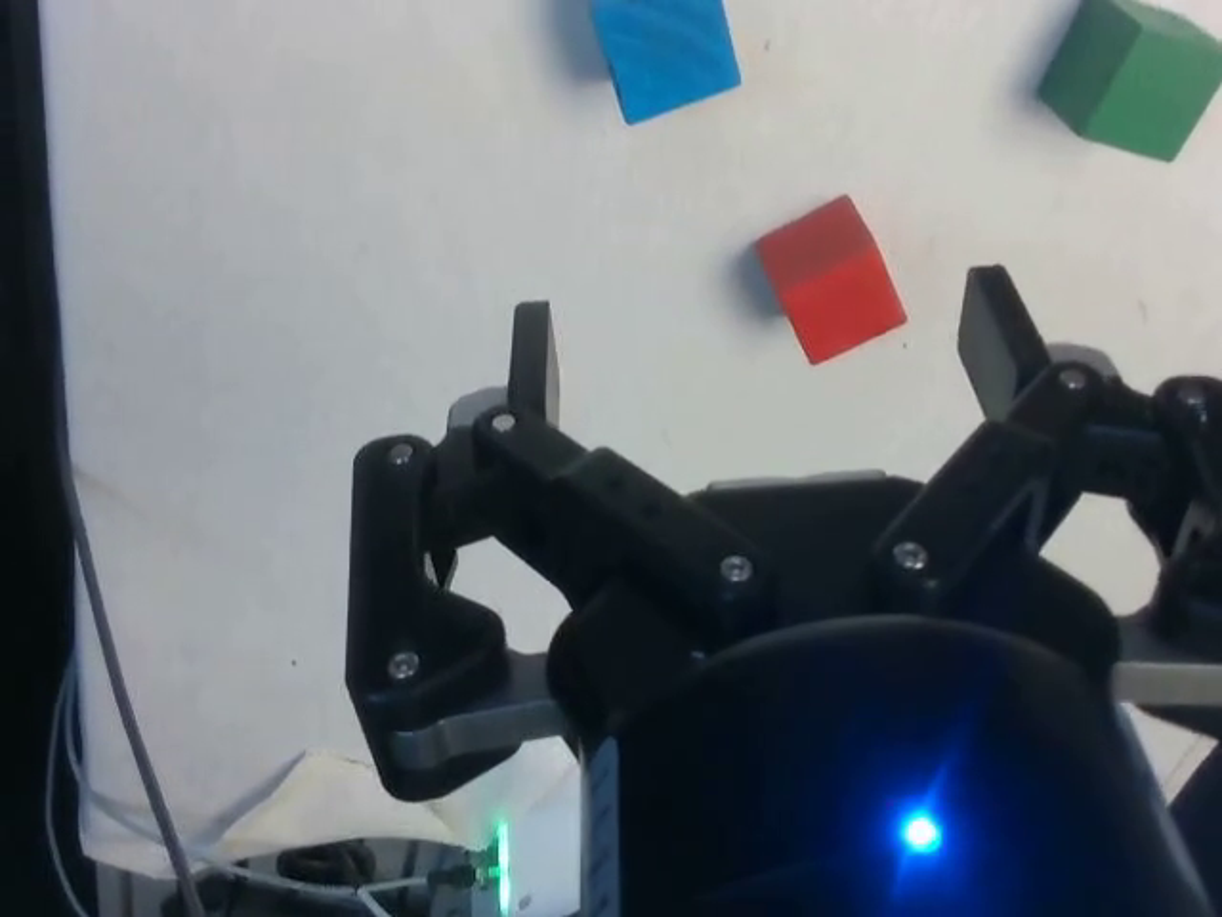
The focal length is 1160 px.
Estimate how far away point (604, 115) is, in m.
0.521
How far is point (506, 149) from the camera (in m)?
0.526
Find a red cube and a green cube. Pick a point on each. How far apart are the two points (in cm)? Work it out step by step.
Red cube: at (831, 281), depth ≈ 52.9 cm
Green cube: at (1131, 73), depth ≈ 48.3 cm
Difference across the image ≈ 13.8 cm
Depth difference = 52.9 − 48.3 = 4.6 cm
Total distance = √(difference across the image² + depth difference²) = √(13.8² + 4.6²) = 14.5 cm
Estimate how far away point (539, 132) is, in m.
0.523
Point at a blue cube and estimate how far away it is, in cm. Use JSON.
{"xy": [663, 50], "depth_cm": 45.1}
